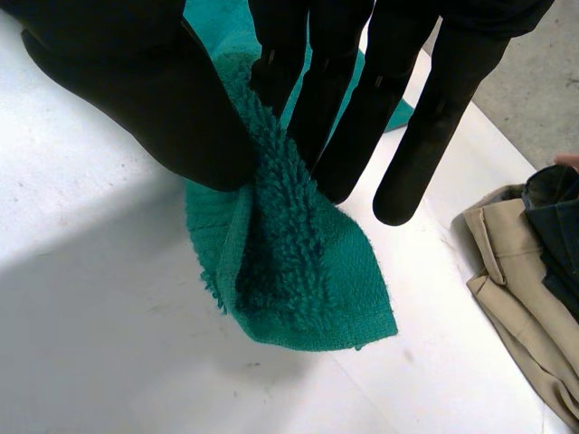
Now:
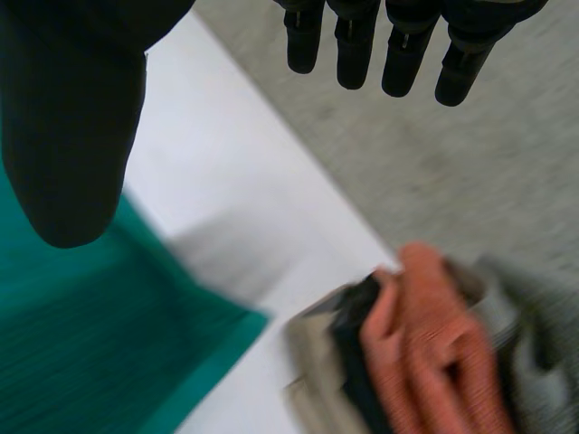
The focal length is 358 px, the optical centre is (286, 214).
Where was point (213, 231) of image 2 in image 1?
hidden
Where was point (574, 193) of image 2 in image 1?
out of view
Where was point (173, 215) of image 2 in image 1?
hidden
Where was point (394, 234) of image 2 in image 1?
[546, 141]
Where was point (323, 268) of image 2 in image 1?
[476, 172]
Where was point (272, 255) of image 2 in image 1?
hidden
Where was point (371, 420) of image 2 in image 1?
out of view
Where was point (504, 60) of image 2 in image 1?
out of view
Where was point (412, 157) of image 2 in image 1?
out of view
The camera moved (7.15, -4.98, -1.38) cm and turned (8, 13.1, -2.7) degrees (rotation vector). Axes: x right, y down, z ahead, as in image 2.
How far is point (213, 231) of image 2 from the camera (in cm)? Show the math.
Match in image 1: hidden, so can't triangulate
Estimated depth ≈ 34.8 cm
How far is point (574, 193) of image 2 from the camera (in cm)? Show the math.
Match in image 1: out of view, so can't triangulate
Estimated depth ≈ 51.2 cm
